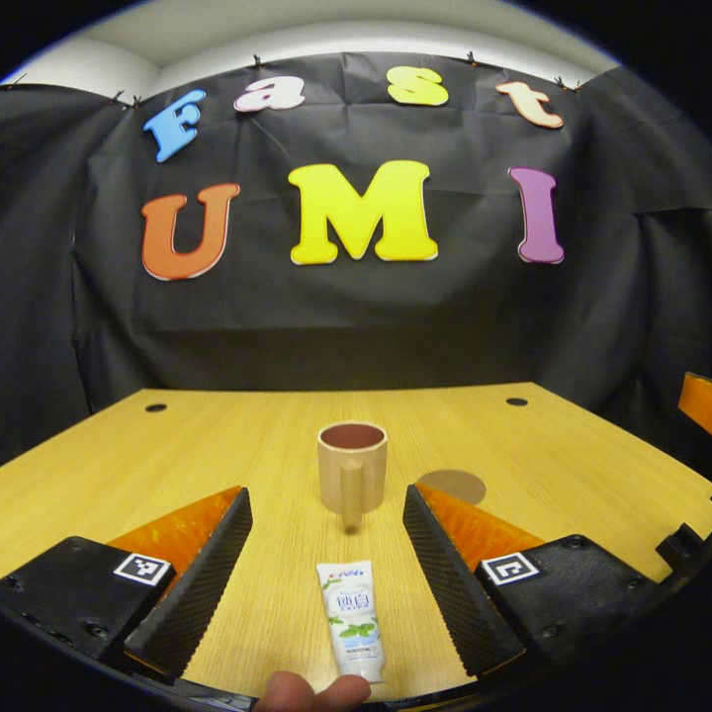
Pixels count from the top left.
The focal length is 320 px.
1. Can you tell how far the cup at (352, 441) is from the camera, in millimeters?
The camera is 330 mm from the cup at (352, 441).
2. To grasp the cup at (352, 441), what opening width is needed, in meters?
Best guess: 0.064 m.
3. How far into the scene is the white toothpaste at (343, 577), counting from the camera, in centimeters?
It's roughly 20.4 cm from the lens.
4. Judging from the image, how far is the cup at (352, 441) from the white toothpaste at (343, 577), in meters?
About 0.164 m, straight-line.
